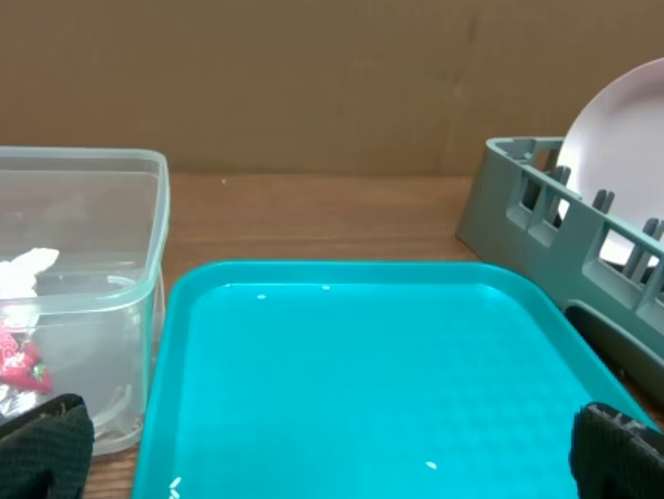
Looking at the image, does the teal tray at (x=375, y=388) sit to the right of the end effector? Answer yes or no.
yes
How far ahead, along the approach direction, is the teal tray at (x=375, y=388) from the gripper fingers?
Approximately 18.2 centimetres.
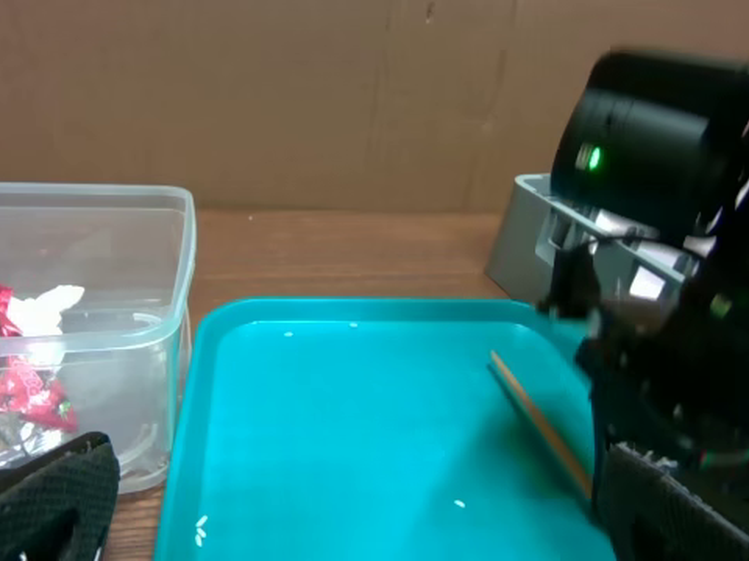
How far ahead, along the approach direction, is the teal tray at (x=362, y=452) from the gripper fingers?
Approximately 15.7 centimetres.
